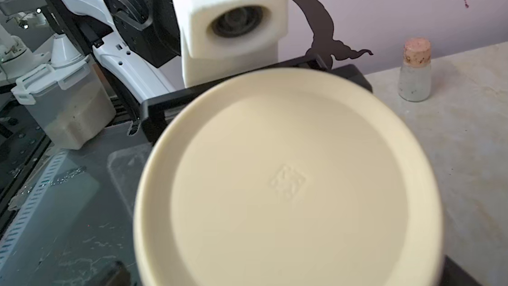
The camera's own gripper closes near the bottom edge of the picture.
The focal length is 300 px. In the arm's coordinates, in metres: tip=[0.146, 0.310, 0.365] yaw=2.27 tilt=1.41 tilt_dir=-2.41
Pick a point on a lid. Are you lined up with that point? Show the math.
Lid: at (287, 224)
Going straight down, the gripper lands at: (280, 276)
Gap right in the picture ≈ 0.007 m
Gap up in the picture ≈ -0.002 m
Picture right, in the arm's axes = (cos(yaw), sin(yaw)) = (cos(2.27), sin(2.27)) = (-0.644, 0.765)
Picture up, in the arm's axes = (-sin(yaw), cos(yaw)) = (-0.765, -0.644)
Move = gap right × picture right + gap up × picture up = 0.007 × (-0.644, 0.765) + (-0.002) × (-0.765, -0.644) = (-0.003, 0.007) m
Goal = tip + move = (0.146, 0.310) + (-0.003, 0.007) = (0.143, 0.317) m
Length of the move = √((-0.003)² + 0.007²) = 0.008 m
Lined up (within 0.02 m)? 0.008 < 0.02, so yes
